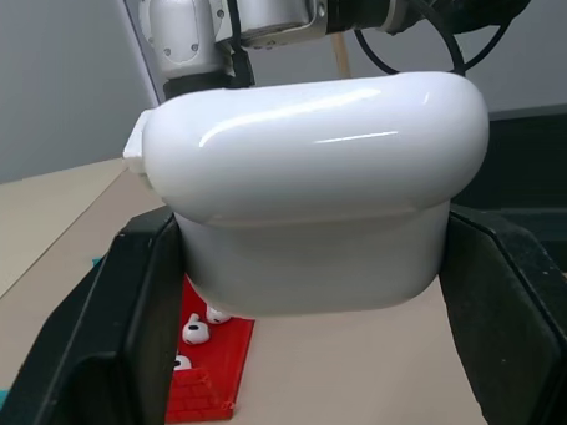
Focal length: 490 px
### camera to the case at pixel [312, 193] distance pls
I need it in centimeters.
Approximately 7.3 centimeters.

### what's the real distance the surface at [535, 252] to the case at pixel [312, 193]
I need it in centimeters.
approx 3.4 centimeters

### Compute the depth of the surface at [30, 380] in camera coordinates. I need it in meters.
Estimated at 0.060 meters.

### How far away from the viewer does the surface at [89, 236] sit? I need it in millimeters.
Roughly 506 millimeters from the viewpoint.

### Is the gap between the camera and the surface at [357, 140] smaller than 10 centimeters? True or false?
true

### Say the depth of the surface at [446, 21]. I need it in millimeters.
Estimated at 314 millimeters.

